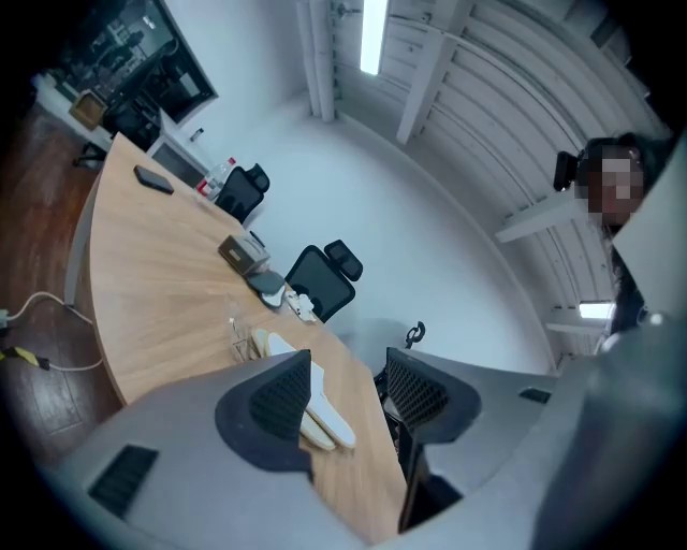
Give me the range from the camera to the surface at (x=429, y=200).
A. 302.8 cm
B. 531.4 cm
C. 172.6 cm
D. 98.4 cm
C.
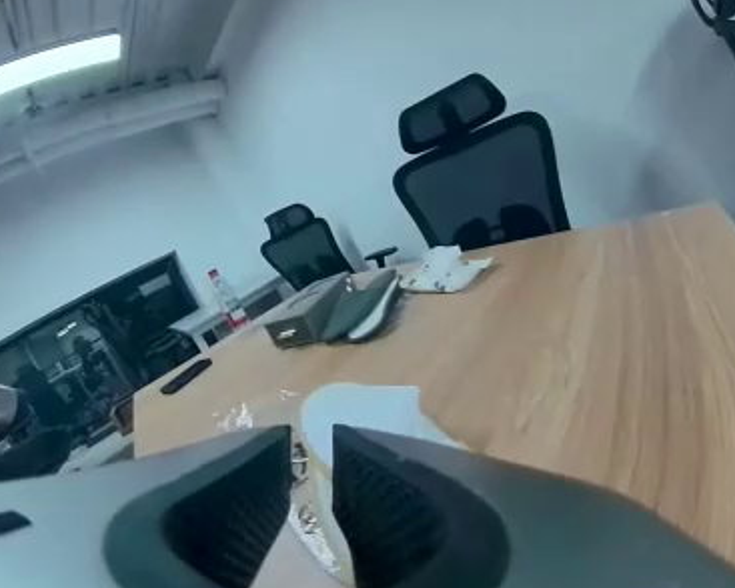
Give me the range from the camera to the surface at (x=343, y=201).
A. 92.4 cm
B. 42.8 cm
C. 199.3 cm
C.
